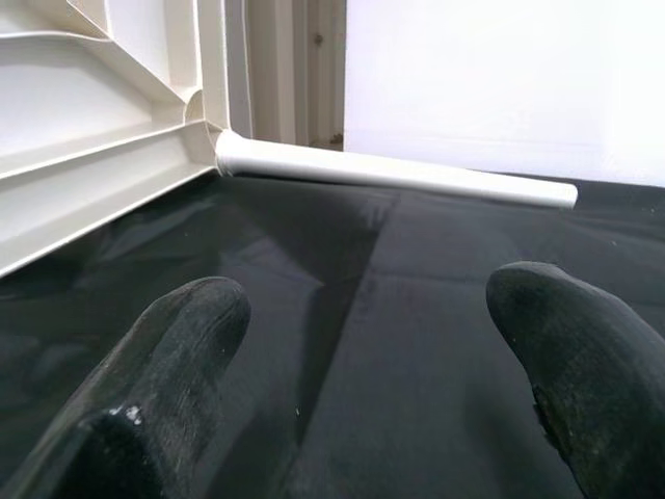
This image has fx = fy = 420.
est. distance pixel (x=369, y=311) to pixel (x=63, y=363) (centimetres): 15.0
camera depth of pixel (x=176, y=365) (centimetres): 6.6
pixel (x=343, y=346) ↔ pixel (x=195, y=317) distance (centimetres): 13.5
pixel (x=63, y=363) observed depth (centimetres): 19.1
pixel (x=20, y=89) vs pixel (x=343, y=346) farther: pixel (x=20, y=89)
